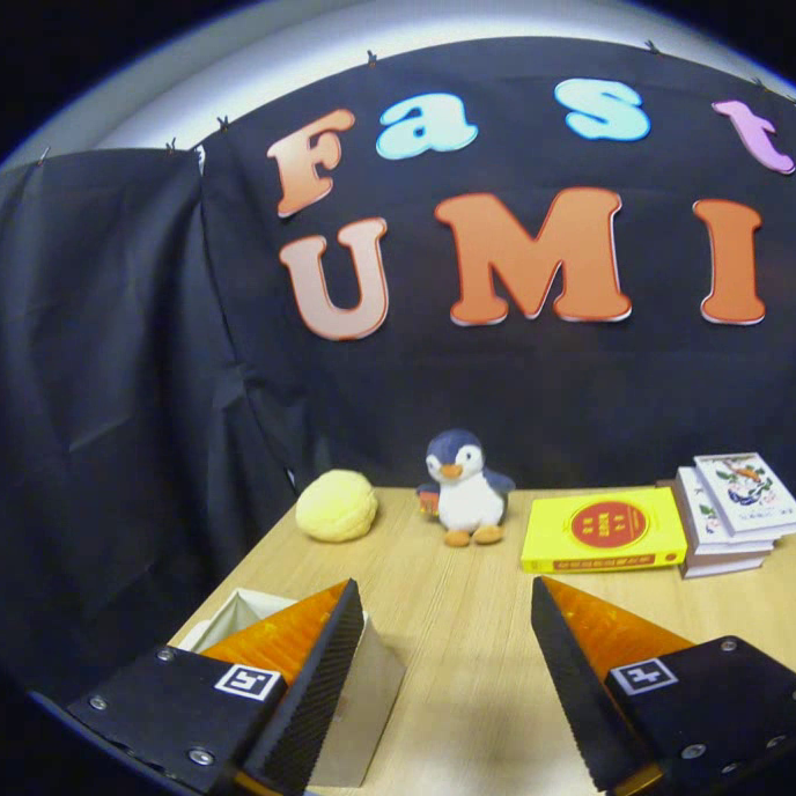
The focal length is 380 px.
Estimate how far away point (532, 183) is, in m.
0.603
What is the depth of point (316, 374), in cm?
99.6
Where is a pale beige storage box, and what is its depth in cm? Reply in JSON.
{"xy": [368, 693], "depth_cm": 30.1}
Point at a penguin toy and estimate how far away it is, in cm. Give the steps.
Pixel: (464, 487)
Edge pixels: (434, 482), (506, 498)
Apparent size = √((506 - 434)² + (498 - 482)²) = 74 px
Real size ≈ 13.5 cm
Distance = focal length × real size / apparent size = 380 × 13.5 / 74 = 69.3 cm
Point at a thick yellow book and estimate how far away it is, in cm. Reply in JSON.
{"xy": [604, 529], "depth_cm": 56.0}
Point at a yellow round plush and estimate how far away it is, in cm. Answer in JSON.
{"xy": [336, 506], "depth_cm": 67.4}
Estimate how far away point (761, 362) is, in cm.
59.5
